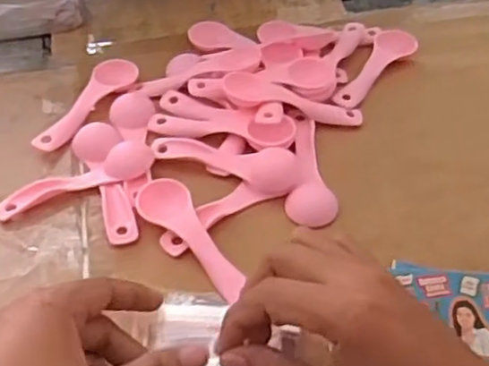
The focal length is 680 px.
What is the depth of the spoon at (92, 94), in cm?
53.3
